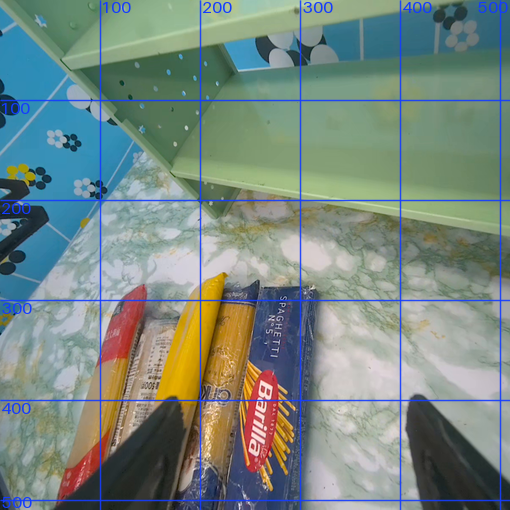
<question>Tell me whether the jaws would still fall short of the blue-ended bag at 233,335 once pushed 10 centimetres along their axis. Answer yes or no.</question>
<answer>Yes.</answer>
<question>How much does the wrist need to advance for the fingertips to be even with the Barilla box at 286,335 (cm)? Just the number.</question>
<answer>18.4</answer>
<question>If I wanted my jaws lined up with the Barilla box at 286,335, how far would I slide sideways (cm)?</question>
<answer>left 0.5</answer>
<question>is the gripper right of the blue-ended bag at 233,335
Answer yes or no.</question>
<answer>Yes.</answer>
